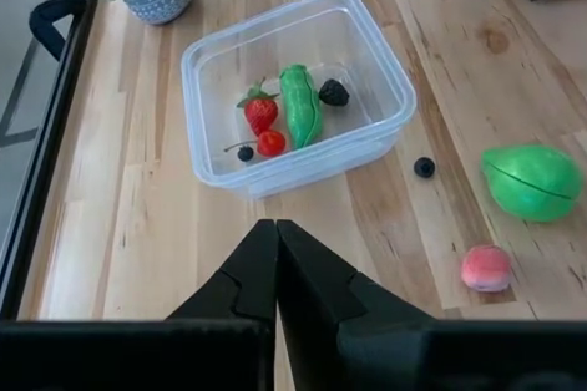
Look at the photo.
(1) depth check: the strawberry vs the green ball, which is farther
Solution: the strawberry
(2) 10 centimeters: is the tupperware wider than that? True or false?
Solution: true
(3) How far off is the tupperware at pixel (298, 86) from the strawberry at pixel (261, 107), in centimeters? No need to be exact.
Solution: 4 centimeters
